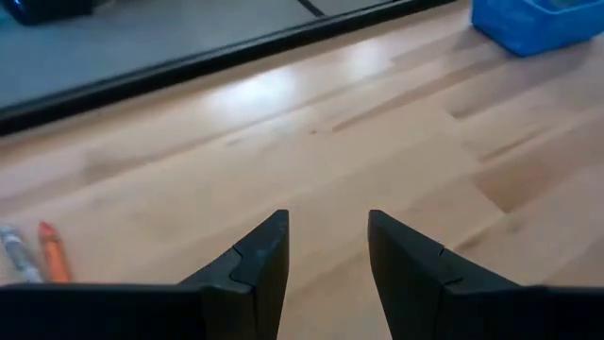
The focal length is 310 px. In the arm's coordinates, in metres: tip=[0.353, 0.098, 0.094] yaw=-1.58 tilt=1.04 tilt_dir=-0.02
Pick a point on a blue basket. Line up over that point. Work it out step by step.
Blue basket: pixel (533, 26)
Going straight down, the gripper lands at: (318, 310)
Offset right in the image ≈ 0.232 m
Offset up in the image ≈ 0.267 m
Image right, in the arm's axes = (cos(yaw), sin(yaw)) = (cos(-1.58), sin(-1.58)) = (-0.009, -1.000)
Image up, in the arm's axes = (-sin(yaw), cos(yaw)) = (1.000, -0.009)
Move = offset right × image right + offset up × image up = 0.232 × (-0.009, -1.000) + 0.267 × (1.000, -0.009) = (0.265, -0.234) m
Goal = tip + move = (0.353, 0.098) + (0.265, -0.234) = (0.618, -0.136) m
Length of the move = √(0.265² + (-0.234)²) = 0.354 m
Lined up to begin with (within 0.02 m)? 0.354 ≥ 0.02, so no
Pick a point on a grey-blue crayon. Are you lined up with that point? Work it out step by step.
Grey-blue crayon: pixel (25, 267)
Going straight down, the gripper lands at: (318, 310)
Offset right in the image ≈ -0.194 m
Offset up in the image ≈ 0.024 m
Image right, in the arm's axes = (cos(yaw), sin(yaw)) = (cos(-1.58), sin(-1.58)) = (-0.009, -1.000)
Image up, in the arm's axes = (-sin(yaw), cos(yaw)) = (1.000, -0.009)
Move = offset right × image right + offset up × image up = -0.194 × (-0.009, -1.000) + 0.024 × (1.000, -0.009) = (0.026, 0.194) m
Goal = tip + move = (0.353, 0.098) + (0.026, 0.194) = (0.379, 0.292) m
Length of the move = √(0.026² + 0.194²) = 0.196 m
Lined up (within 0.02 m)? 0.196 ≥ 0.02, so no
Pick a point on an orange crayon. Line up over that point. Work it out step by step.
Orange crayon: pixel (51, 244)
Going straight down, the gripper lands at: (318, 310)
Offset right in the image ≈ -0.188 m
Offset up in the image ≈ 0.041 m
Image right, in the arm's axes = (cos(yaw), sin(yaw)) = (cos(-1.58), sin(-1.58)) = (-0.009, -1.000)
Image up, in the arm's axes = (-sin(yaw), cos(yaw)) = (1.000, -0.009)
Move = offset right × image right + offset up × image up = -0.188 × (-0.009, -1.000) + 0.041 × (1.000, -0.009) = (0.043, 0.188) m
Goal = tip + move = (0.353, 0.098) + (0.043, 0.188) = (0.396, 0.286) m
Length of the move = √(0.043² + 0.188²) = 0.193 m
Lined up to begin with (within 0.02 m)? 0.193 ≥ 0.02, so no
